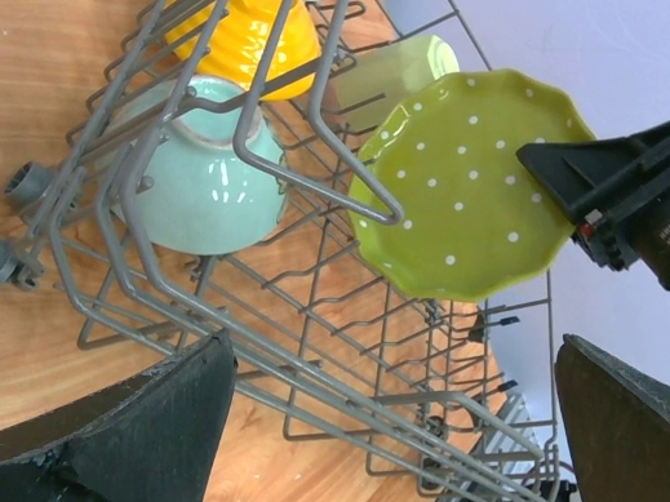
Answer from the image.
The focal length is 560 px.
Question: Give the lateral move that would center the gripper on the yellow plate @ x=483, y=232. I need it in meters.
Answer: Roughly 0.063 m to the right.

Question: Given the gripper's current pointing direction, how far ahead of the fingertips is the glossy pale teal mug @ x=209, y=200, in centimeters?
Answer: Still 15.1 cm.

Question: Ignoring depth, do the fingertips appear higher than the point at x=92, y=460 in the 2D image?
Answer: Yes.

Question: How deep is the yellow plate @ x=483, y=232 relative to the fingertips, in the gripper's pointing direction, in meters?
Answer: I'd say 0.206 m.

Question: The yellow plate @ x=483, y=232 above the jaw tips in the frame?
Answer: Yes.

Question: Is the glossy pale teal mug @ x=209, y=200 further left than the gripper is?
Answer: yes

